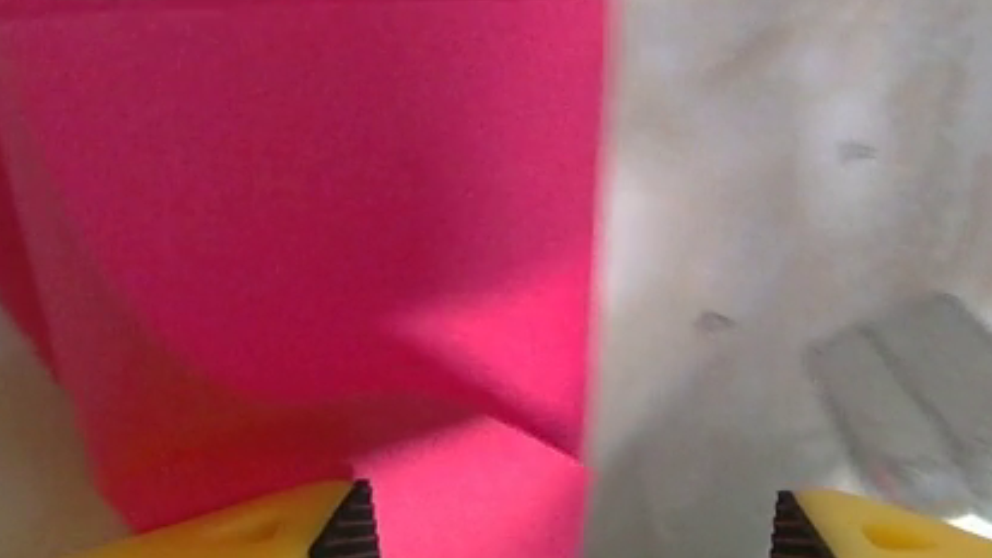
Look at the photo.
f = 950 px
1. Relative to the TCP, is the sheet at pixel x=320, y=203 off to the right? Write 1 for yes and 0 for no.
0
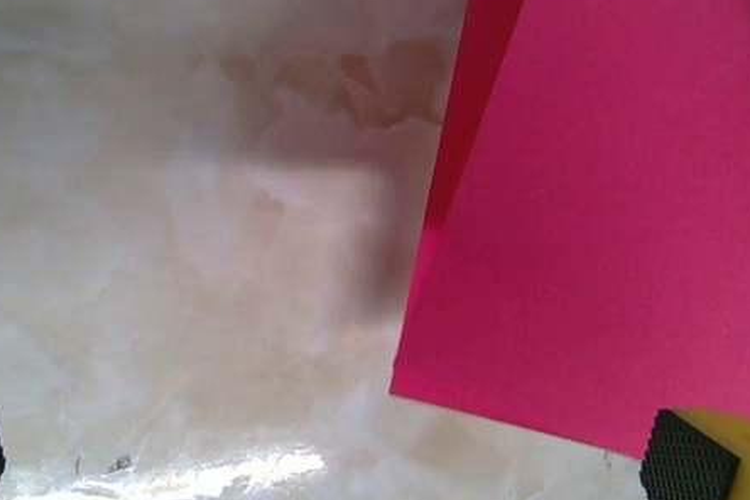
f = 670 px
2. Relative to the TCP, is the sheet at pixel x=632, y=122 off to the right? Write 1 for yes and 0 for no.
1
